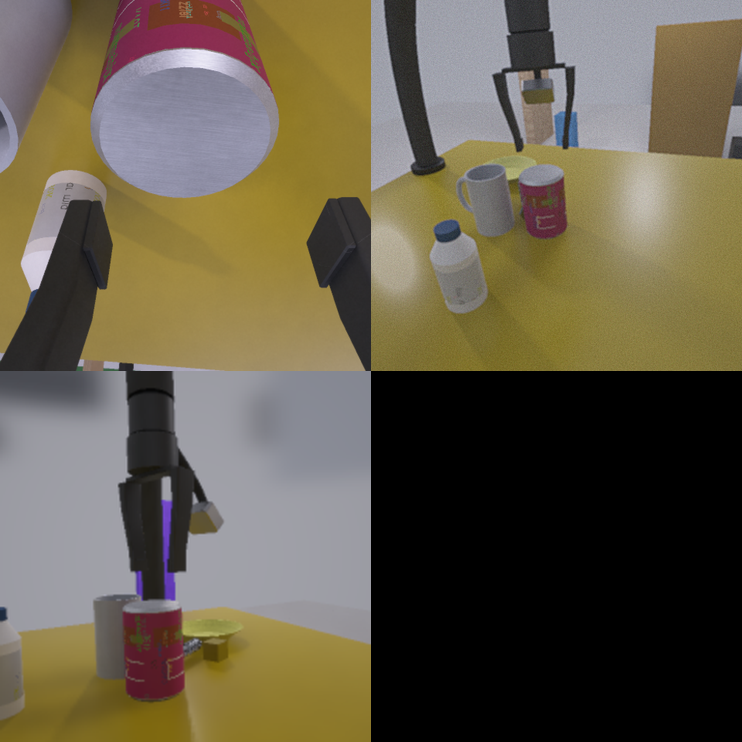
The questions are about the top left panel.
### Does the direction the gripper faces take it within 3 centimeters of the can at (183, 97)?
Yes

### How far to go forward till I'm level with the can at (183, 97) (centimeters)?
4.0 centimeters

